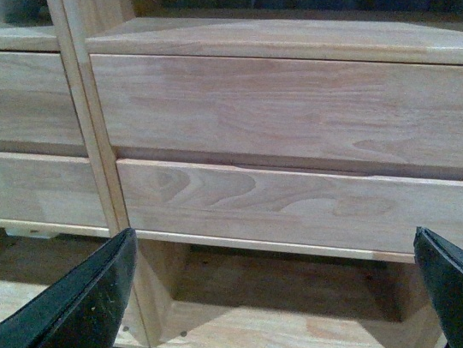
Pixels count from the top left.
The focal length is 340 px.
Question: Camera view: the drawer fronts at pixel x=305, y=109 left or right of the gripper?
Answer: My answer: right.

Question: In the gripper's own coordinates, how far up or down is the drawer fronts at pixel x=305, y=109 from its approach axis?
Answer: It's 0.083 metres down.

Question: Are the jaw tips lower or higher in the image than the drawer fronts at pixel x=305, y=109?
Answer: The jaw tips are lower in the image.

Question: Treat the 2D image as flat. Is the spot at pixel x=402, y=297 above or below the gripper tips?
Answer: In the 2D image, the spot at pixel x=402, y=297 is below the gripper tips.

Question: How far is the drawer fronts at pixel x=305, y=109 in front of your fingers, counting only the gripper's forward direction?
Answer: Around 0.325 metres to go.

